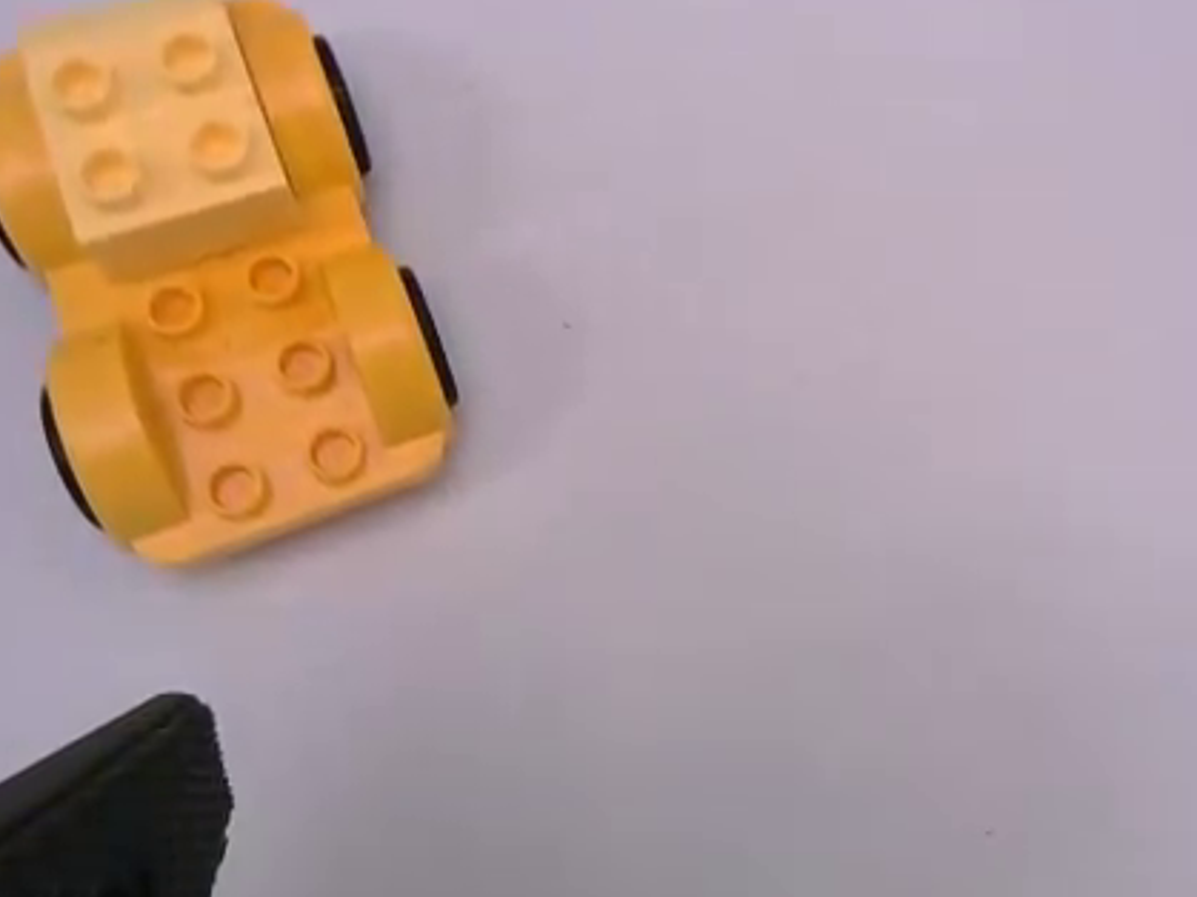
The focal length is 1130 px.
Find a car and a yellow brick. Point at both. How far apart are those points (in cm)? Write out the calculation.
Car: at (249, 384), depth ≈ 18.3 cm
Yellow brick: at (141, 92), depth ≈ 17.4 cm
Difference in the image plane ≈ 4.8 cm
Depth difference = 18.3 − 17.4 = 0.9 cm
Total distance = √(difference in the image plane² + depth difference²) = √(4.8² + 0.9²) = 4.9 cm
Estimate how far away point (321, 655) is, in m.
0.19
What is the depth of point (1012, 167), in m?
0.25
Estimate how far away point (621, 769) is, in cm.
19.9
